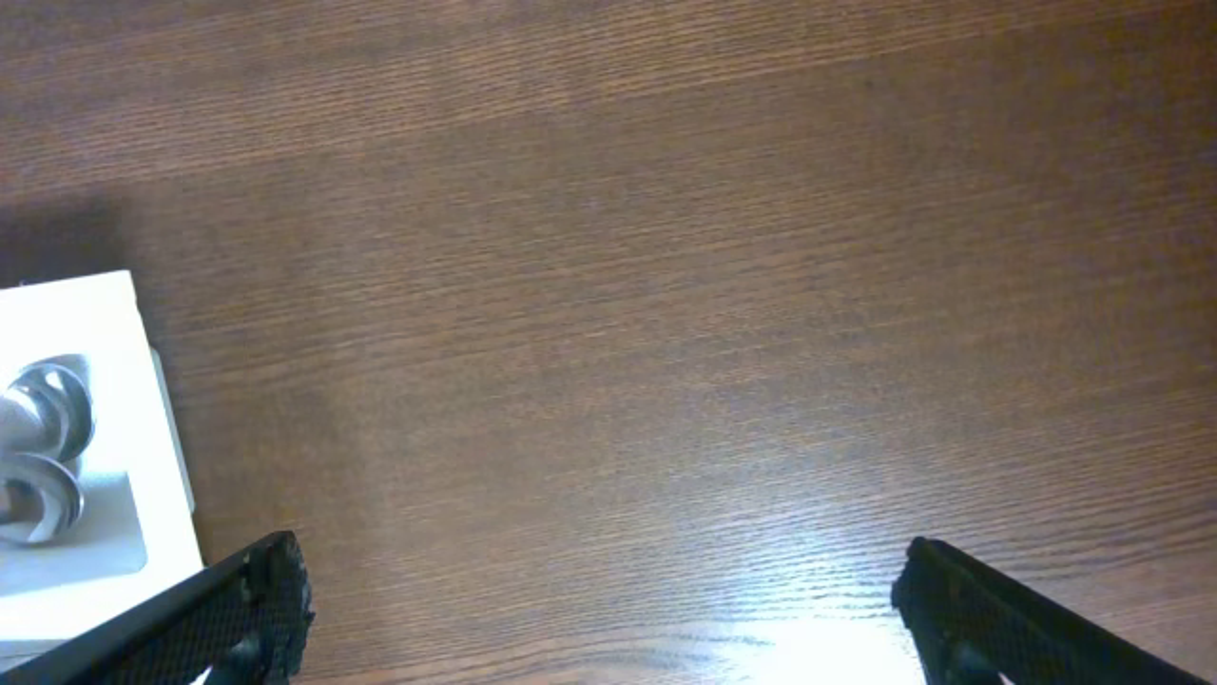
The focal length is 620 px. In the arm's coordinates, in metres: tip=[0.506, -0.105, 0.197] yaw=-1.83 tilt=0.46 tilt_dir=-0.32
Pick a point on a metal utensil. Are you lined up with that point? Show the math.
Metal utensil: at (40, 488)
Where the gripper would land: (592, 425)
Offset right in the picture ≈ -0.224 m
Offset up in the picture ≈ -0.022 m
Picture right, in the arm's axes = (cos(yaw), sin(yaw)) = (cos(-1.83), sin(-1.83)) = (-0.256, -0.967)
Picture up, in the arm's axes = (-sin(yaw), cos(yaw)) = (0.967, -0.256)
Move = offset right * picture right + offset up * picture up = -0.224 * (-0.256, -0.967) + (-0.022) * (0.967, -0.256) = (0.036, 0.222) m
New position = tip + move = (0.506, -0.105) + (0.036, 0.222) = (0.542, 0.117) m
Length of the move = sqrt(0.036^2 + 0.222^2) = 0.225 m
Lined up (within 0.02 m)? 0.225 >= 0.02, so no
